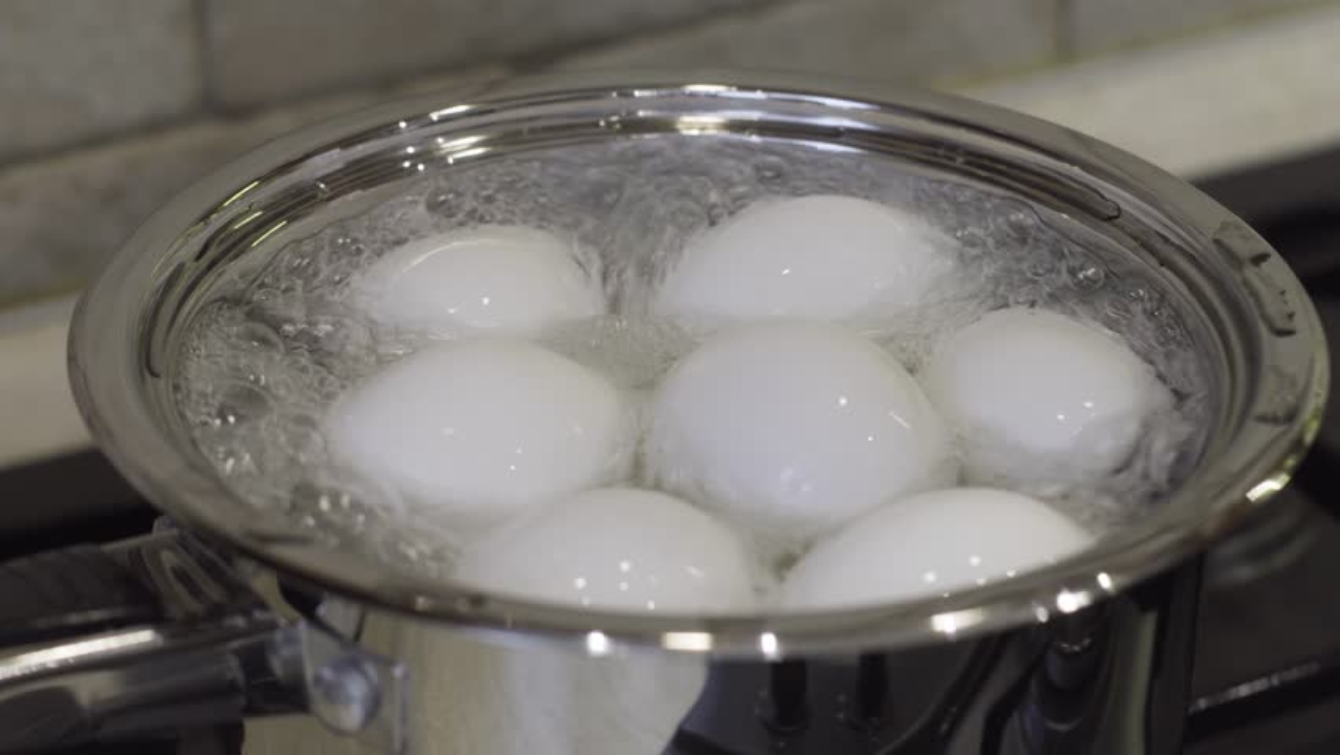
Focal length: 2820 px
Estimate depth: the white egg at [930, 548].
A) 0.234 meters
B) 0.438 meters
B)
